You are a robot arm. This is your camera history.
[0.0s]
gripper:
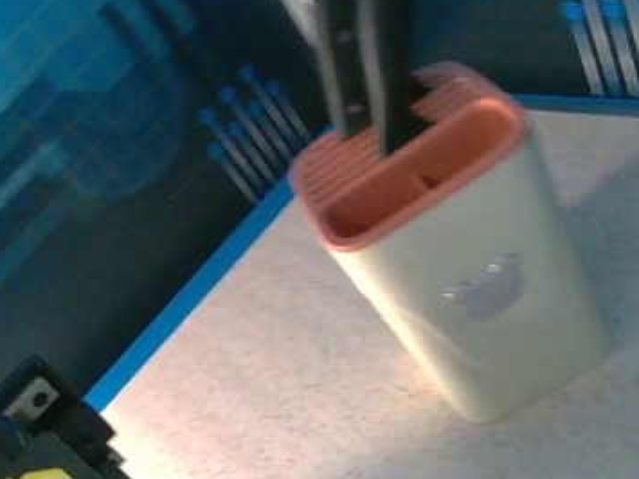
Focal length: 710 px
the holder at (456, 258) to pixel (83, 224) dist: 19.8 in.
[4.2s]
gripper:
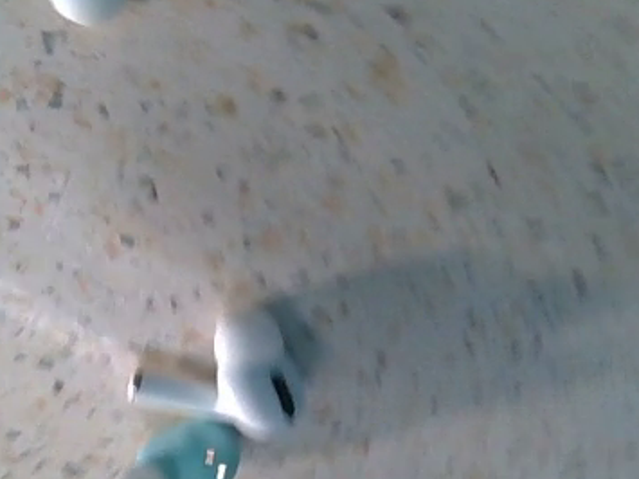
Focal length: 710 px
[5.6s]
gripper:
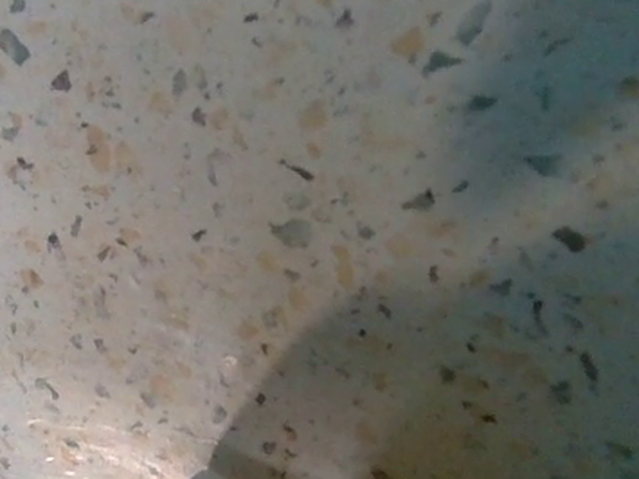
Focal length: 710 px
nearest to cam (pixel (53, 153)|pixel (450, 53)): Pixel (450, 53).
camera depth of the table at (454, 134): 2.7 in.
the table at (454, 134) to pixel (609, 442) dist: 1.4 in.
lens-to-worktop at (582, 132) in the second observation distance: 4.9 in.
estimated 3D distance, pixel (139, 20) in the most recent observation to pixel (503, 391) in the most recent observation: 2.1 in.
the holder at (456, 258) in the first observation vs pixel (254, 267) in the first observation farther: Pixel (254, 267) in the first observation.
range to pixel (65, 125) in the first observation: 29.6 in.
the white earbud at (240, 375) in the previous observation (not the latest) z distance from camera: 4.8 in.
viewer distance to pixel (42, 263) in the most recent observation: 3.7 in.
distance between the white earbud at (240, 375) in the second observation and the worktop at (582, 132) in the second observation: 2.7 in.
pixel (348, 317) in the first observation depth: 26.5 in.
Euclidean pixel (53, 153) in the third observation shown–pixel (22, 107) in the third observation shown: 0.3 in.
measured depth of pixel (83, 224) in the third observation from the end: 30.9 in.
